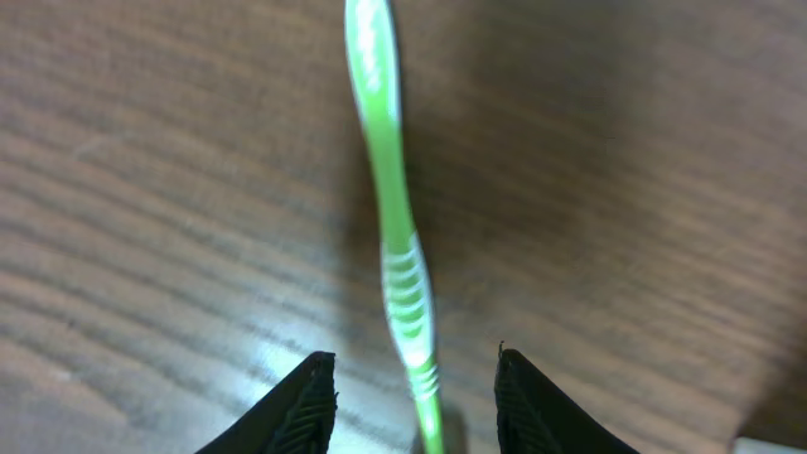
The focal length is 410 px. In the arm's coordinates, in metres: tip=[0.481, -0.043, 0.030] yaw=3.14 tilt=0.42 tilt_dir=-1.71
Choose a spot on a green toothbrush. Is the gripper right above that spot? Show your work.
Green toothbrush: pixel (394, 240)
Where the gripper would land: (397, 331)
Gap right in the picture ≈ -0.002 m
Gap up in the picture ≈ 0.029 m
Picture right, in the arm's axes = (cos(yaw), sin(yaw)) = (cos(3.14), sin(3.14)) = (-1.000, 0.002)
Picture up, in the arm's axes = (-sin(yaw), cos(yaw)) = (-0.002, -1.000)
Move = gap right × picture right + gap up × picture up = -0.002 × (-1.000, 0.002) + 0.029 × (-0.002, -1.000) = (0.002, -0.029) m
Goal = tip + move = (0.481, -0.043) + (0.002, -0.029) = (0.483, -0.072) m
Length of the move = √(0.002² + (-0.029)²) = 0.029 m
Lined up (within 0.02 m)? 0.029 ≥ 0.02, so no
